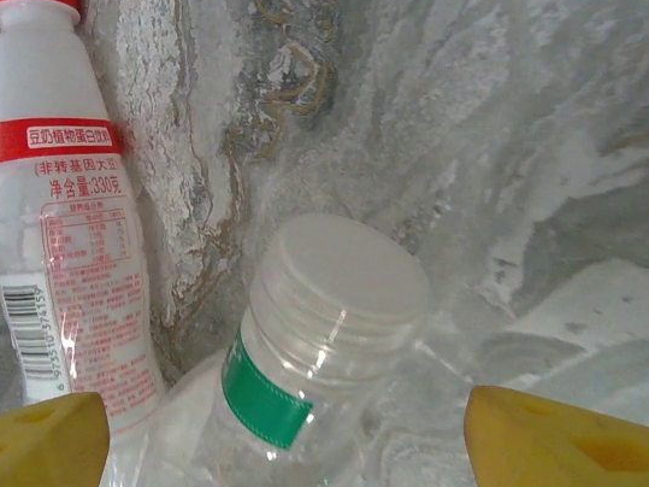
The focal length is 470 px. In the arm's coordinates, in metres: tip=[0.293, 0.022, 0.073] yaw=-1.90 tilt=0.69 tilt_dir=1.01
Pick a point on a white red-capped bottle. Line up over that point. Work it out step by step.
White red-capped bottle: pixel (65, 236)
Where the gripper would land: (320, 386)
Offset right in the picture ~ -0.105 m
Offset up in the picture ~ 0.016 m
Picture right, in the arm's axes = (cos(yaw), sin(yaw)) = (cos(-1.90), sin(-1.90)) = (-0.323, -0.946)
Picture up, in the arm's axes = (-sin(yaw), cos(yaw)) = (0.946, -0.323)
Move = offset right * picture right + offset up * picture up = -0.105 * (-0.323, -0.946) + 0.016 * (0.946, -0.323) = (0.049, 0.094) m
Target = tip + move = (0.293, 0.022) + (0.049, 0.094) = (0.342, 0.116) m
Length of the move = sqrt(0.049**2 + 0.094**2) = 0.106 m
Lined up already (within 0.02 m)? 0.106 >= 0.02, so no
